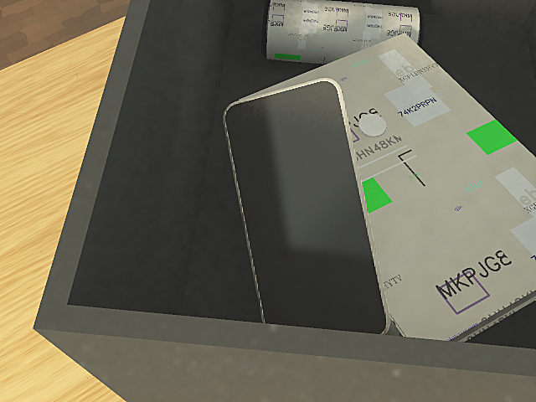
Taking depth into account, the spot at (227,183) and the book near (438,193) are 0.170 m apart.
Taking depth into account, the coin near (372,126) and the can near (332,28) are 0.123 m apart.
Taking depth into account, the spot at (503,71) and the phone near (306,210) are 0.305 m apart.
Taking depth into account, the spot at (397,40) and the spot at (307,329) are 0.318 m apart.
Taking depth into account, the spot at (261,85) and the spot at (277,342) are 0.358 m apart.
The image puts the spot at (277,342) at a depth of 0.165 m.
